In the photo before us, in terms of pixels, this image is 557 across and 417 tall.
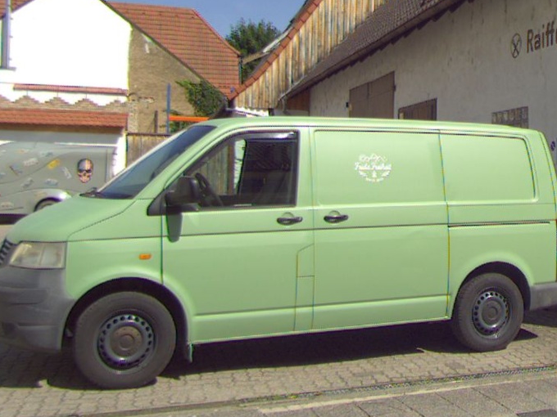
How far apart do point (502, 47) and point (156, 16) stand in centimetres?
3425

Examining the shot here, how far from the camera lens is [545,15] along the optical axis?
32.3 feet

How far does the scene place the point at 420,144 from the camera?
666 cm

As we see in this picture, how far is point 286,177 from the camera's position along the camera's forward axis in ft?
21.3

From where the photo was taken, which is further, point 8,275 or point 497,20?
point 497,20

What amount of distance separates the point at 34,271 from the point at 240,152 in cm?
250

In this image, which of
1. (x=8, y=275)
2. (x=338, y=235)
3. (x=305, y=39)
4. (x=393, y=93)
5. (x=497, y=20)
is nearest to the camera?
(x=8, y=275)

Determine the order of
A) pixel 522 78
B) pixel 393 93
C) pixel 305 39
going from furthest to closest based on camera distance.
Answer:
1. pixel 305 39
2. pixel 393 93
3. pixel 522 78

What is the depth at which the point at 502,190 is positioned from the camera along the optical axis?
22.5 feet

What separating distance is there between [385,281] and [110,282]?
2043 millimetres

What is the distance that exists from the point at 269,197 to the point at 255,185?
1.05m

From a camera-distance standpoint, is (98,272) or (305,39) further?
(305,39)

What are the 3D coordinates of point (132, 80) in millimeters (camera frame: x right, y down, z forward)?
(-6581, -5767, 39447)

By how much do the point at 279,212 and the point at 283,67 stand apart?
19.5 meters

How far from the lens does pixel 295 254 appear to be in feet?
20.6

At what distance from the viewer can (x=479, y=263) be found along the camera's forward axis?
699cm

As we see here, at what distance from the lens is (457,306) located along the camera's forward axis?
6.73 meters

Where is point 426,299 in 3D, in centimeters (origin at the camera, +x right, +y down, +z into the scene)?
(123, 73, 665)

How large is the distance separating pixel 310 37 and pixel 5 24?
18.8 m

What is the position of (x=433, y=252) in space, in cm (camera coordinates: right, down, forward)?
(128, 36, 662)

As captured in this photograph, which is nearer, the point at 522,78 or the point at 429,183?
the point at 429,183

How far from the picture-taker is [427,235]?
260 inches

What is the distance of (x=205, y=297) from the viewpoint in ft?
20.2
